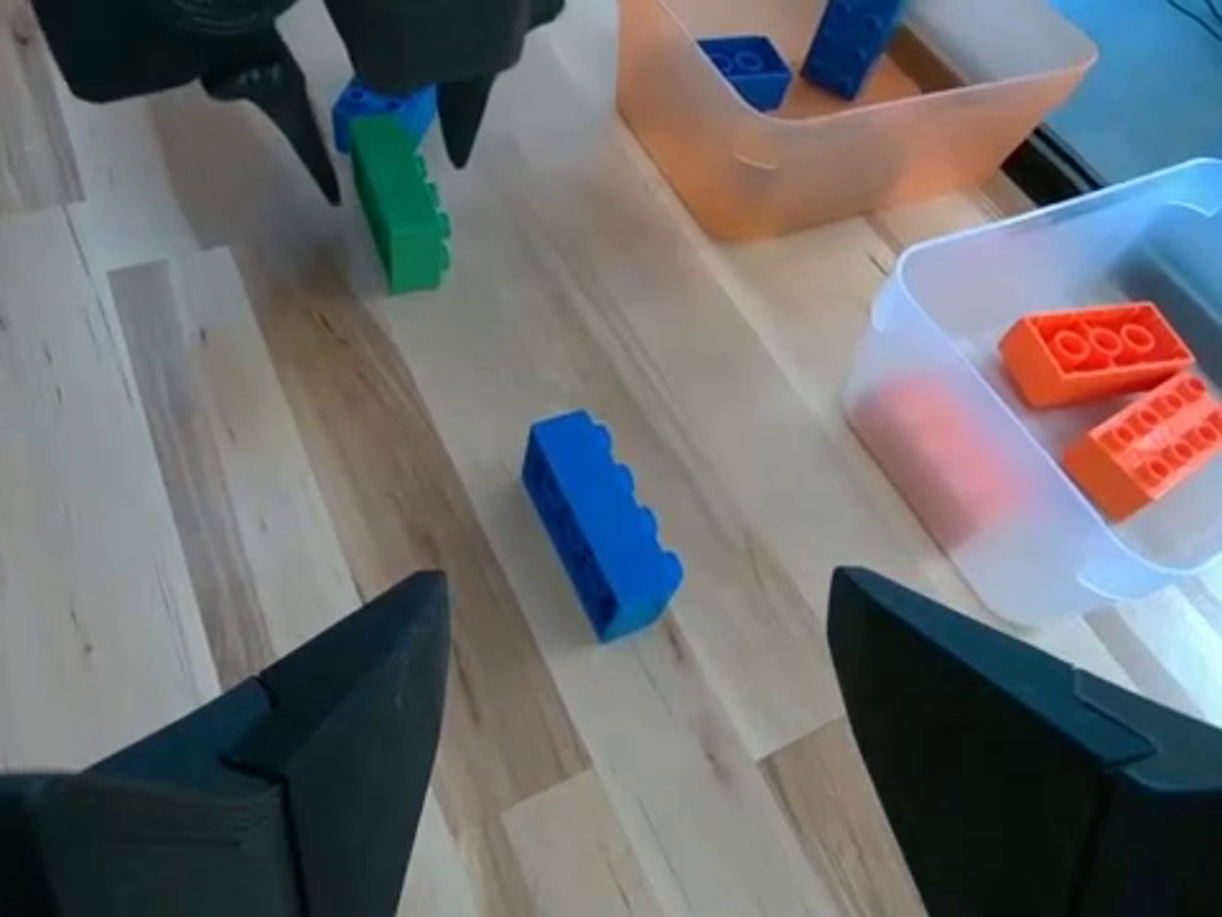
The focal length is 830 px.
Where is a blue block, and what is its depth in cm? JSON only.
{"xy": [625, 574], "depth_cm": 23.4}
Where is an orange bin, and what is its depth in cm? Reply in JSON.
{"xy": [772, 174], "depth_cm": 31.8}
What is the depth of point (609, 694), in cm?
24.5
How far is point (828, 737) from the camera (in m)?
0.25
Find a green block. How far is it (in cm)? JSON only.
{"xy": [411, 227], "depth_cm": 29.2}
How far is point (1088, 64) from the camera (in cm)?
34.8
